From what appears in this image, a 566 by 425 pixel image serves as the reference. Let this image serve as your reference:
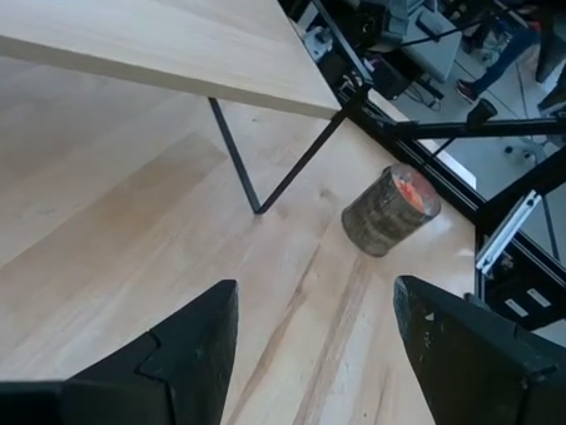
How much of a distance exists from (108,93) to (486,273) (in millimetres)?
588

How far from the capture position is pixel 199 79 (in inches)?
10.11

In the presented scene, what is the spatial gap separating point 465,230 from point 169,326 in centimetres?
68.6

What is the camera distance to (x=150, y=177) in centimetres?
38.0

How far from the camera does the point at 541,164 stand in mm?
640

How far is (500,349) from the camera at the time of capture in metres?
0.065

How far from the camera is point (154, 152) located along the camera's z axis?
402 mm

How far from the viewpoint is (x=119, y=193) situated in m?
0.351

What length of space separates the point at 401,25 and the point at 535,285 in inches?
19.93

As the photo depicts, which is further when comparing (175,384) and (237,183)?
(237,183)

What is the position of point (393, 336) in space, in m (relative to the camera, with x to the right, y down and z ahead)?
(0.118, 0.132, 0.430)

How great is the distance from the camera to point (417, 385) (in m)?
0.405

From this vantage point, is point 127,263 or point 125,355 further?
point 127,263

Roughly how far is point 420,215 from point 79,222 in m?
0.334

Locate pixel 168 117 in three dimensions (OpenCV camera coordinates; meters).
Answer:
(-0.126, -0.104, 0.443)

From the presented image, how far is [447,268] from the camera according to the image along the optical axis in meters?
0.574

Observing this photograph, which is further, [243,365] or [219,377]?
[243,365]

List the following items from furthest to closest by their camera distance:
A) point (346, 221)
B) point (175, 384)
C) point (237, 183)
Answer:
point (346, 221)
point (237, 183)
point (175, 384)

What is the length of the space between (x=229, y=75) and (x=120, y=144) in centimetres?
16.0

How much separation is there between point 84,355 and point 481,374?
0.262 meters

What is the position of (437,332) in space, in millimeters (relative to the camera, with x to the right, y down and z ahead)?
(31, 25, 82)

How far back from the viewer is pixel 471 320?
7.6 centimetres

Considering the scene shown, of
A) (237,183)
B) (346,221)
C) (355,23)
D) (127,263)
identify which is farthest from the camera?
(355,23)
